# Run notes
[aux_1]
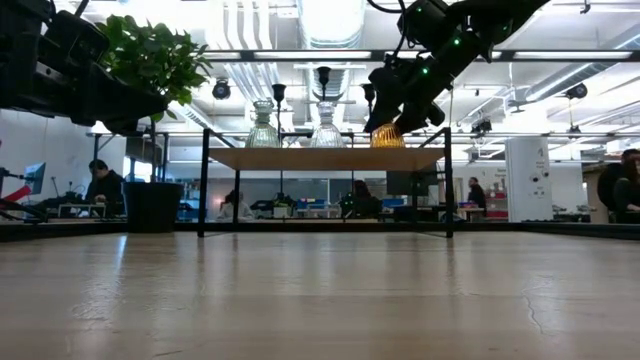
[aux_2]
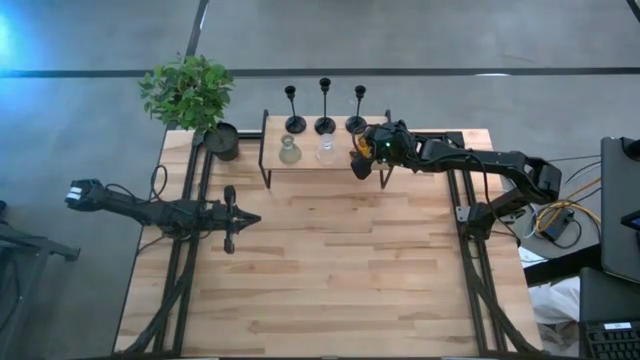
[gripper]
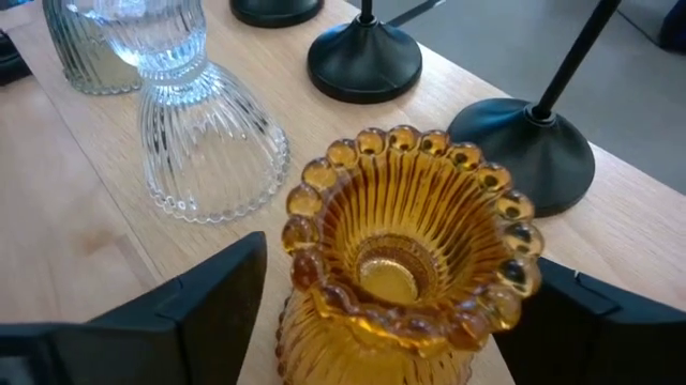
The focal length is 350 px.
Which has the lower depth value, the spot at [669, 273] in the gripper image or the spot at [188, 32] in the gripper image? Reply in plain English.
I'd say the spot at [188, 32] in the gripper image.
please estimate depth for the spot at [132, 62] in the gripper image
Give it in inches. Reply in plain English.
4.4 inches or so.
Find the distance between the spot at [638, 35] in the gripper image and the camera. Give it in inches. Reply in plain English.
The spot at [638, 35] in the gripper image sits about 72.4 inches away.
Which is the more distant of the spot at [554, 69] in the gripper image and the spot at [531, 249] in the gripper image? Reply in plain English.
The spot at [554, 69] in the gripper image, I'd say.
